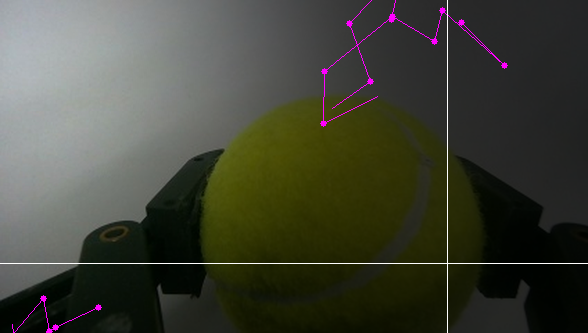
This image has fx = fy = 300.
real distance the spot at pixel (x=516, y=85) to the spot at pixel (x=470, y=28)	55mm
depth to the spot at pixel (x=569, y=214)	180mm
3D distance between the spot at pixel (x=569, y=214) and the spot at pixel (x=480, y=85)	96mm
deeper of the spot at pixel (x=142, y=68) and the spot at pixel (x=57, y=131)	the spot at pixel (x=142, y=68)
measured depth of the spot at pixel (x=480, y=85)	206mm
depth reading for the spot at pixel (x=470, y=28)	229mm
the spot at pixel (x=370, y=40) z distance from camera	198mm
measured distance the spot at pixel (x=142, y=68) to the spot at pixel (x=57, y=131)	48mm
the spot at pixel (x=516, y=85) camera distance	215mm
